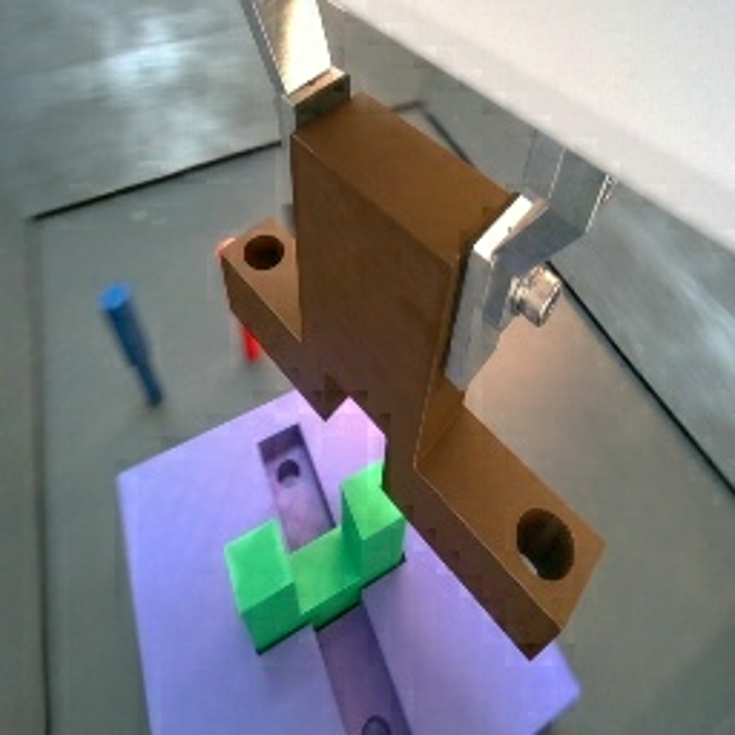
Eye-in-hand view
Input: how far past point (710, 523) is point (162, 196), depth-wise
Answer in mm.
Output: 200
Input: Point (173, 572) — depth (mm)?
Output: 291
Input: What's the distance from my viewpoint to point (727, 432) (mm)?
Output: 387
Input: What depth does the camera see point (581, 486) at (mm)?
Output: 385
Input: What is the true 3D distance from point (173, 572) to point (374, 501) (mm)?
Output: 140
